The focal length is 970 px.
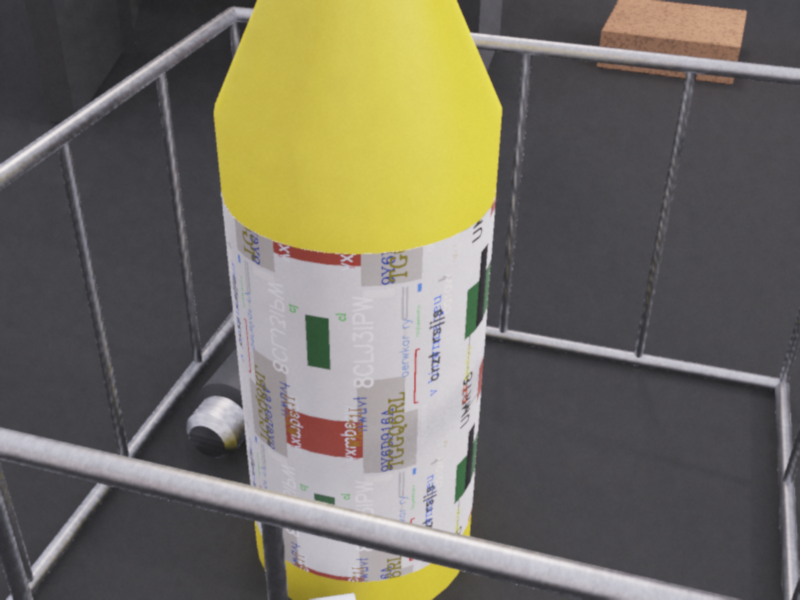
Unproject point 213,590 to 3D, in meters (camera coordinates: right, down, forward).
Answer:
(-0.051, 0.079, 0.266)

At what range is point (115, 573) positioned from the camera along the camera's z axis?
10.64 inches

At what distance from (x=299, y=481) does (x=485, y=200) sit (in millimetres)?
83

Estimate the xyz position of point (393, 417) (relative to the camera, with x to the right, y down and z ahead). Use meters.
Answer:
(-0.001, 0.027, 0.221)

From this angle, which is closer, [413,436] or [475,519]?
[413,436]

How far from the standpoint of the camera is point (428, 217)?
195 mm

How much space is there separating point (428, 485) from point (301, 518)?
106 millimetres

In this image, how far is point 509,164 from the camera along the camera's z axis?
0.487m

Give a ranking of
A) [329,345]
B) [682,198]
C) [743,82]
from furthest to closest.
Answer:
[743,82] → [682,198] → [329,345]

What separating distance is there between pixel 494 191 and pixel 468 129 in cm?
2.4

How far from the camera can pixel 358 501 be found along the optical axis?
234 millimetres

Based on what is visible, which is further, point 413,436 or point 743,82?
point 743,82

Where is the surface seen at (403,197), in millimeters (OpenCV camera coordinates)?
(1, -20, 190)

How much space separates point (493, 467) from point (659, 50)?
365 millimetres

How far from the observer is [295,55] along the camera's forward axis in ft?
0.604

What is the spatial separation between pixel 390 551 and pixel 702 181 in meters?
0.384

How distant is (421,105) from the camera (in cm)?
18.6

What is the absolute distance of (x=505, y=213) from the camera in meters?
0.445

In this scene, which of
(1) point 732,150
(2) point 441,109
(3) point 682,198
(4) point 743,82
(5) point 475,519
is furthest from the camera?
(4) point 743,82

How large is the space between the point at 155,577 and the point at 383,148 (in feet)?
0.492

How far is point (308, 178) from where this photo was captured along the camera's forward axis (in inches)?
7.38

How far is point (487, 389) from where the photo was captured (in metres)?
0.339
